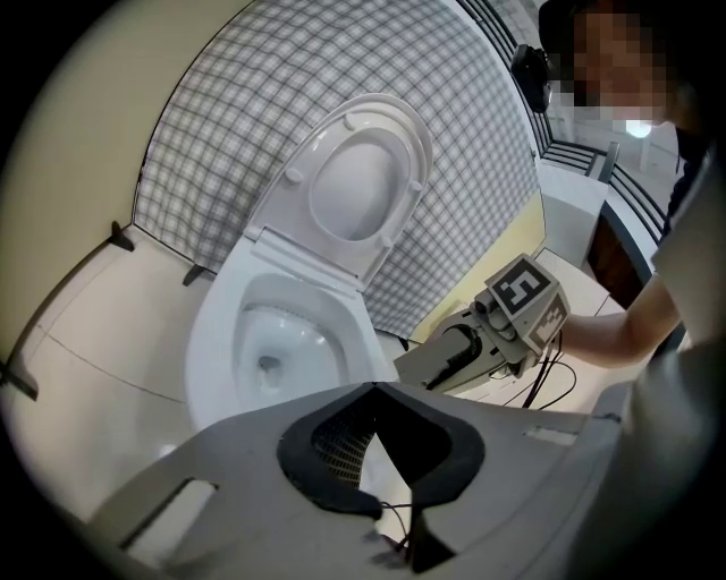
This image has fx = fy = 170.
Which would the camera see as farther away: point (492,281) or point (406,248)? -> point (406,248)
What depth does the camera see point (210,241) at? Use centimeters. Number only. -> 56
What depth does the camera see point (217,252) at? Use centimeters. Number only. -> 59
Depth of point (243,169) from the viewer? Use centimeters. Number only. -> 47
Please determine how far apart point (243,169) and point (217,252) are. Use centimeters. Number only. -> 36
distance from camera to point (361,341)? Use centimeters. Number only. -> 38
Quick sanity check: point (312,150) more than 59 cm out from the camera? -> No.
